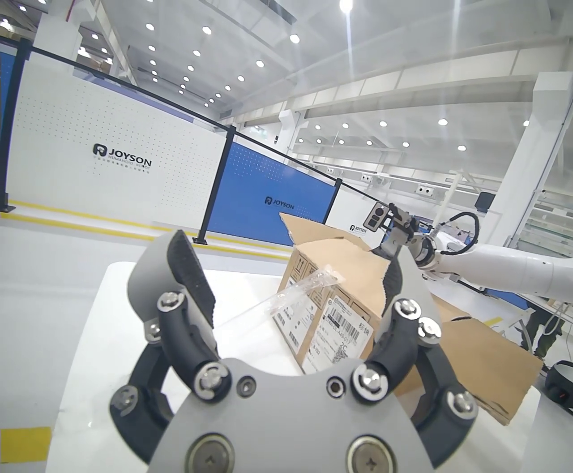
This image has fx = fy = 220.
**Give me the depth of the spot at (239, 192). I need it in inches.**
roughly 88.4 inches

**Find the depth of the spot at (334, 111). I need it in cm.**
roughly 693.4 centimeters

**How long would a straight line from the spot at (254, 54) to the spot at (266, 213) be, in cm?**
roughly 546.3 centimeters

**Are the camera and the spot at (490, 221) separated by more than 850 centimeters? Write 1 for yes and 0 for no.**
0

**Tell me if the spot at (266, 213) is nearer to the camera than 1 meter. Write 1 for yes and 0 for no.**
0

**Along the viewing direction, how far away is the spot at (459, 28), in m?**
roughly 3.546 meters

